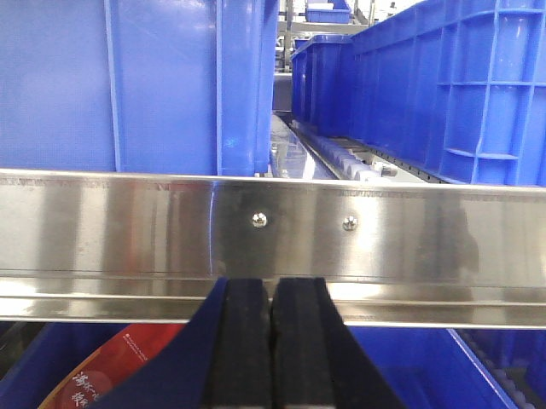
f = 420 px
The distance of the surface at 39,361 from the steel shelf rail at pixel 273,229 is about 62.0cm.
The distance of the surface at 374,72 from the surface at 443,302 is about 36.0cm.
The distance of the surface at 445,356 from the surface at 442,95 is about 66.4cm.
The distance of the surface at 395,115 from the surface at 131,262 is about 34.3cm.
As for the steel shelf rail at pixel 273,229 and the surface at 374,72, the farther away is the surface at 374,72.
In this image, the depth of the surface at 445,356 is roughly 83.9cm.
